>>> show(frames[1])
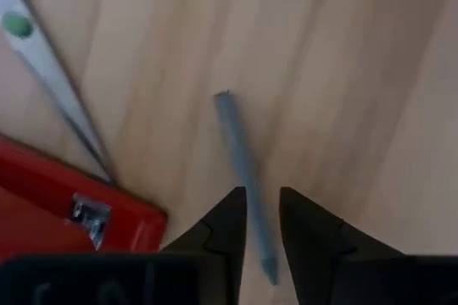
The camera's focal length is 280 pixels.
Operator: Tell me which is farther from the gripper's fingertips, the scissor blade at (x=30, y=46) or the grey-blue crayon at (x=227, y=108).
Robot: scissor blade
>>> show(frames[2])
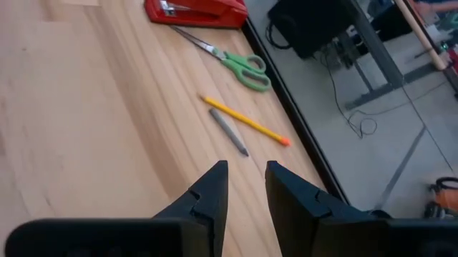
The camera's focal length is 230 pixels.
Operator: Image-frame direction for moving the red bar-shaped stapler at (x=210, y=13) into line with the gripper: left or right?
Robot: right
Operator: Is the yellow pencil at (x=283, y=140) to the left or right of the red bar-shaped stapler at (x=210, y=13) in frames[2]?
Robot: right
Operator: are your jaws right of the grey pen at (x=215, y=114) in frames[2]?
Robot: Yes
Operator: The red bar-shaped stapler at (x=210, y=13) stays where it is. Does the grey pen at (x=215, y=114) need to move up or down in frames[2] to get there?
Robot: up
